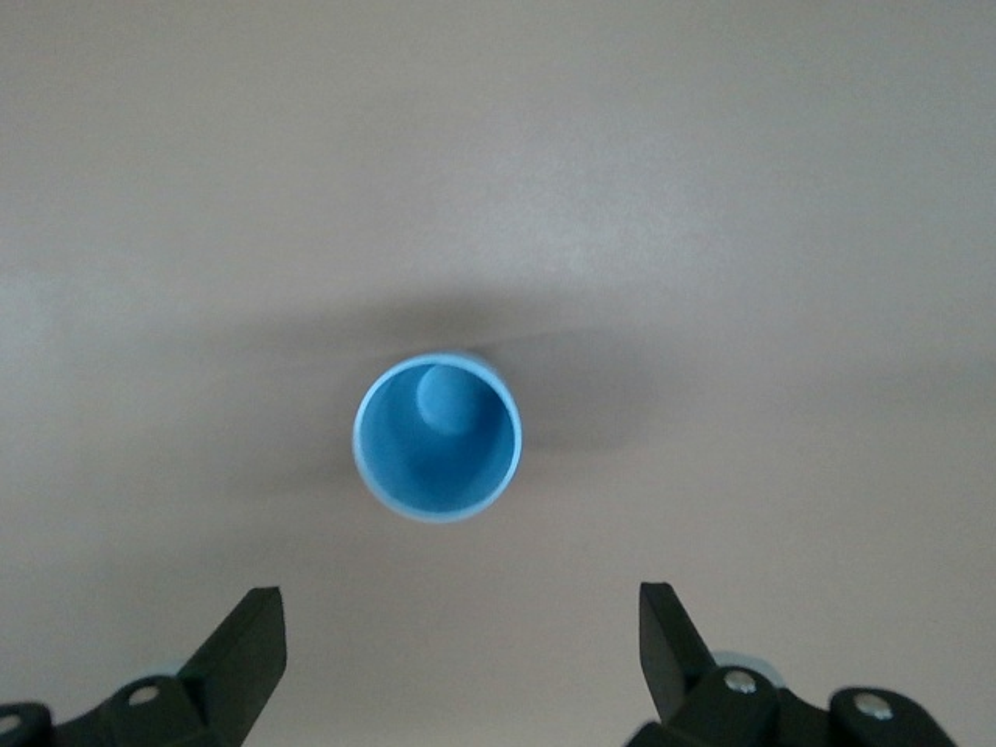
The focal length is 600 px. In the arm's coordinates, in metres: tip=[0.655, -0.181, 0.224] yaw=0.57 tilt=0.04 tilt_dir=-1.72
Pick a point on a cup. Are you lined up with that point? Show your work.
Cup: at (438, 438)
Going straight down, the gripper lands at: (490, 418)
Error right in the picture ≈ -0.033 m
Error up in the picture ≈ -0.011 m
Picture right, in the arm's axes = (cos(yaw), sin(yaw)) = (cos(0.57), sin(0.57)) = (0.842, 0.540)
Picture up, in the arm's axes = (-sin(yaw), cos(yaw)) = (-0.540, 0.842)
Move = error right × picture right + error up × picture up = -0.033 × (0.842, 0.540) + (-0.011) × (-0.540, 0.842) = (-0.022, -0.027) m
New position = tip + move = (0.655, -0.181) + (-0.022, -0.027) = (0.633, -0.208) m
Distance to move = √((-0.022)² + (-0.027)²) = 0.035 m
Lined up (within 0.02 m)? 0.035 ≥ 0.02, so no
